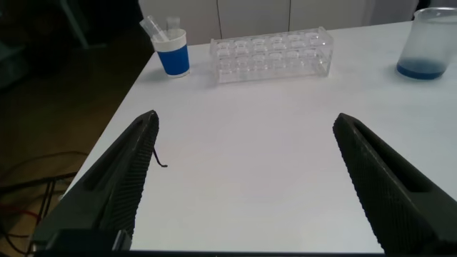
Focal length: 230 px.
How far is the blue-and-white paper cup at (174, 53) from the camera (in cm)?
52.2
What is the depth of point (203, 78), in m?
0.53
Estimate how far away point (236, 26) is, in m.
1.35
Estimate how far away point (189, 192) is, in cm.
30.5
